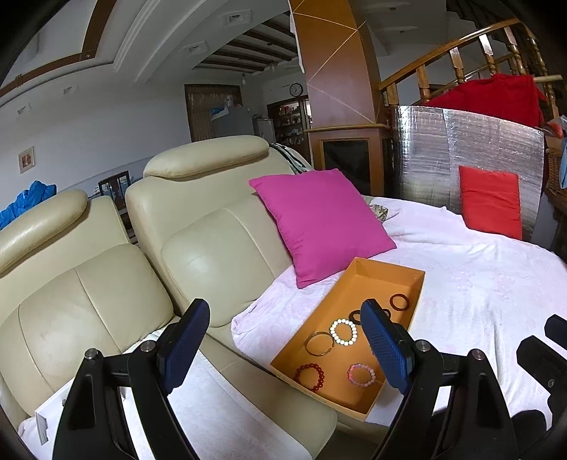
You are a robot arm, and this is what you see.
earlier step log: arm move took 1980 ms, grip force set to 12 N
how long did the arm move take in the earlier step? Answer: 1980 ms
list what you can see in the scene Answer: Cream leather seats, a pink pillow, a red cushion, an orange tray with rings and bracelets, white sheets, silver foil panels, a wooden railing and black gripper fingers.
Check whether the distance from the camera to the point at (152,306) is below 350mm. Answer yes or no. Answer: no
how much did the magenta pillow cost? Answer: Can't tell the pillow's price from a photo.
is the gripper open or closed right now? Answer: open
